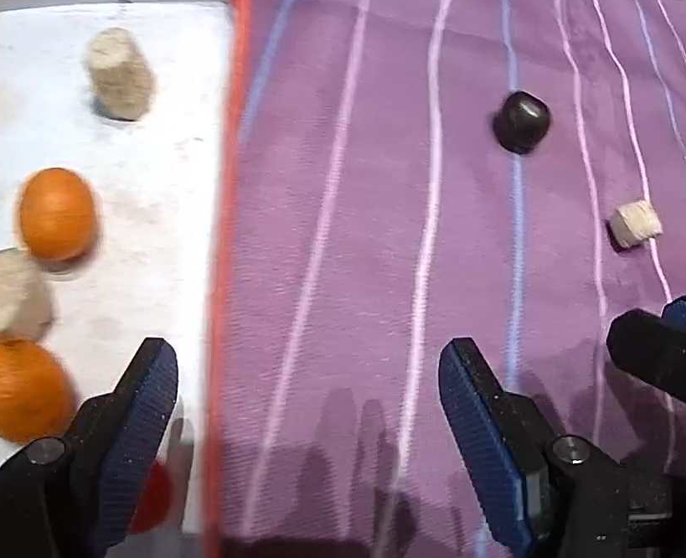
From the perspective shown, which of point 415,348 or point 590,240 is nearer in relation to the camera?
point 415,348

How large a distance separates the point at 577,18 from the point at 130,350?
334 millimetres

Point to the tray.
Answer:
(233, 185)

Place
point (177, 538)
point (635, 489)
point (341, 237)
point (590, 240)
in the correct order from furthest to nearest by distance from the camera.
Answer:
1. point (590, 240)
2. point (341, 237)
3. point (177, 538)
4. point (635, 489)

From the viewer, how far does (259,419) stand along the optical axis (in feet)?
0.58

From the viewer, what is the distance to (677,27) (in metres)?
0.32

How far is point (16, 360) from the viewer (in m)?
0.14

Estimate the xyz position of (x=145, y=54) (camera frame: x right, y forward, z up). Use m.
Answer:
(-0.098, 0.224, 0.110)

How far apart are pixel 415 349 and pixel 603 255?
108 millimetres

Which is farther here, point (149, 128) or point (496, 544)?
point (149, 128)

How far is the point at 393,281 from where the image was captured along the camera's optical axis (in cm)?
20.4

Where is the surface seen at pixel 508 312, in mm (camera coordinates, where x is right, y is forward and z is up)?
(69, 208, -15)

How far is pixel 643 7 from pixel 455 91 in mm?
237

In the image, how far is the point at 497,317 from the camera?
0.677 ft

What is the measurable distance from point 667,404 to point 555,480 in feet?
0.57

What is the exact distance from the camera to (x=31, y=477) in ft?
0.22

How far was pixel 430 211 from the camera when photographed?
219 millimetres

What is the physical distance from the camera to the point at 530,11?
0.939 feet
